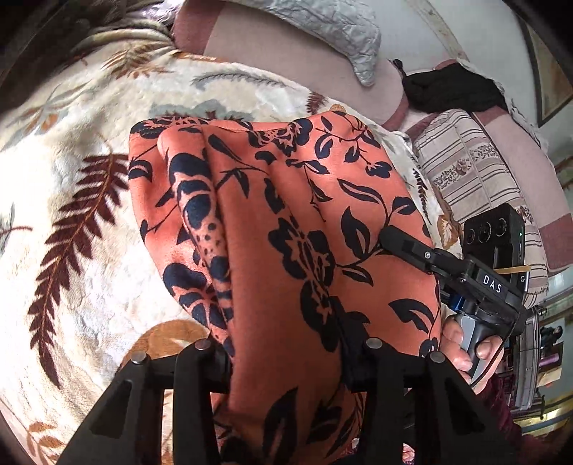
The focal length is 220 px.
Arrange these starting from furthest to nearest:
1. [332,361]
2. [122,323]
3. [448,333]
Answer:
[448,333]
[122,323]
[332,361]

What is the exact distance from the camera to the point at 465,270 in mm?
108

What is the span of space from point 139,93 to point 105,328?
0.30 meters

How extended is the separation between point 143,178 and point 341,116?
0.578ft

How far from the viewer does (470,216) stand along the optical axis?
1.759 ft

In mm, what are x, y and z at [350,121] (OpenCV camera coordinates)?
(62, -119, 179)

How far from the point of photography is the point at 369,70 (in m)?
0.41

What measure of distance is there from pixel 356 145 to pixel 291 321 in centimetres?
16.4

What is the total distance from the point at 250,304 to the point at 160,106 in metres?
0.30

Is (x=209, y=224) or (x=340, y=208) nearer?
(x=209, y=224)

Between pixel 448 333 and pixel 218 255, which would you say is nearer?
pixel 218 255

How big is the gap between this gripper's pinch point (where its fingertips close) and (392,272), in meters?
0.08

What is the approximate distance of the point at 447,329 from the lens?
0.492ft

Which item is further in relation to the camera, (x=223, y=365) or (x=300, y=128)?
(x=300, y=128)

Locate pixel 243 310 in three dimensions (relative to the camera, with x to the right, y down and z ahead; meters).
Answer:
(-0.014, 0.021, 0.069)

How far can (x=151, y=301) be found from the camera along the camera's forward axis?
14.5cm

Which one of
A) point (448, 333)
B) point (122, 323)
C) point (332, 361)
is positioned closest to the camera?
point (332, 361)

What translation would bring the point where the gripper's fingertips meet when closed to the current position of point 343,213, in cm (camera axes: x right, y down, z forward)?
(4.1, -5.8, 2.0)

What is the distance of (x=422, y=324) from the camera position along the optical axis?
125 millimetres

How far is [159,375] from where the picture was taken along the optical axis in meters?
0.06

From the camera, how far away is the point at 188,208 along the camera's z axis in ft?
0.24

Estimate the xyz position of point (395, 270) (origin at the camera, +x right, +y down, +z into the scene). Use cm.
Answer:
(7.9, 1.7, 14.3)

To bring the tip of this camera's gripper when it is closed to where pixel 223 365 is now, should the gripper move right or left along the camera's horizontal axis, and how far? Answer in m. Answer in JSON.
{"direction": "left", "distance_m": 0.022}

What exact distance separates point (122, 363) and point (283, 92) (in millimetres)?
489

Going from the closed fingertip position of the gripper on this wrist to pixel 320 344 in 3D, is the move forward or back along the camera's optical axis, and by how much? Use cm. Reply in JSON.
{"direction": "back", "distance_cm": 5.5}

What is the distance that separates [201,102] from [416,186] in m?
0.58

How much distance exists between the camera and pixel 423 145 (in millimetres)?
678
